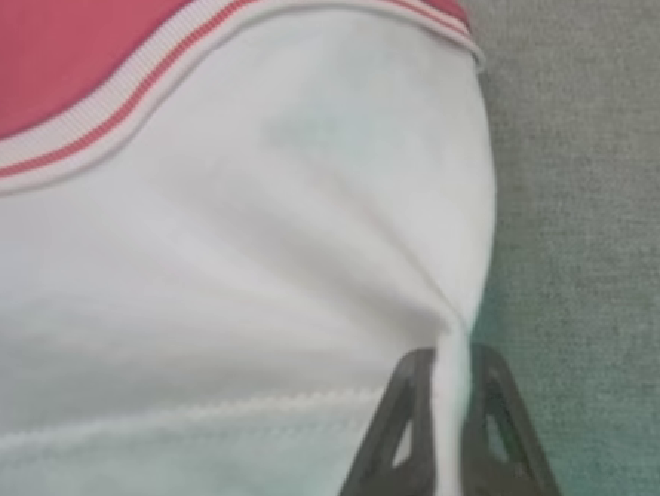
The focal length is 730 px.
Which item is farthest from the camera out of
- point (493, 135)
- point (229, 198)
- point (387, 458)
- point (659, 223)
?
point (493, 135)

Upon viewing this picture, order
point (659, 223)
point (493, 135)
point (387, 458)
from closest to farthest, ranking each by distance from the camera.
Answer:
point (387, 458), point (659, 223), point (493, 135)

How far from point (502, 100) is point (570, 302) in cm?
6.0

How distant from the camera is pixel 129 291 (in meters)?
0.12

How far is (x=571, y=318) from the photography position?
139 mm

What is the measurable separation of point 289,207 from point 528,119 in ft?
0.26

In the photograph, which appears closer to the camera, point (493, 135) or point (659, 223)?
point (659, 223)

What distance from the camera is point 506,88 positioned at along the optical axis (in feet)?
0.59

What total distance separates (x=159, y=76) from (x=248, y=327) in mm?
65

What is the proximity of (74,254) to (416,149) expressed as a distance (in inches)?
2.32

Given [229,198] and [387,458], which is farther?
[229,198]

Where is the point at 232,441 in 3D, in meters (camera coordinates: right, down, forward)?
(-0.014, 0.029, 0.110)

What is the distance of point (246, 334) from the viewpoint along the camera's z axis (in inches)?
4.36

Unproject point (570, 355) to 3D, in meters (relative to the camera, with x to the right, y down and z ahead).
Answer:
(0.046, 0.021, 0.135)

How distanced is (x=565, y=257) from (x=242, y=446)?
7.8cm

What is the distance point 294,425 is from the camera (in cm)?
10.6

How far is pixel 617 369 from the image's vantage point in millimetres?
132

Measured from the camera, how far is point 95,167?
5.64 inches

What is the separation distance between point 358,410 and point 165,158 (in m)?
0.06

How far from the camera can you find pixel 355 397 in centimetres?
10.3

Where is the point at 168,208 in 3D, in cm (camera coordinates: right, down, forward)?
(-2.7, -0.6, 13.1)

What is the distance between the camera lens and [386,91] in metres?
0.14
